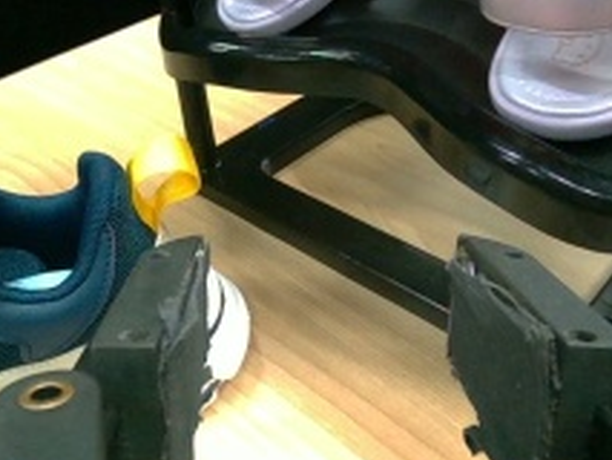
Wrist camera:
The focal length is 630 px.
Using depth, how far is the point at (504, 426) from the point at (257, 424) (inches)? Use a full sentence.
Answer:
Going straight from the point at (504, 426) to the point at (257, 424) covers 7.1 in.
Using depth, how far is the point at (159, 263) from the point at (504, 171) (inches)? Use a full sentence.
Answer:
Going straight from the point at (159, 263) to the point at (504, 171) covers 5.4 in.
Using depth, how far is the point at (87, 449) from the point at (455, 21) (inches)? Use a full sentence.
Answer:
Going straight from the point at (87, 449) to the point at (455, 21) covers 9.2 in.
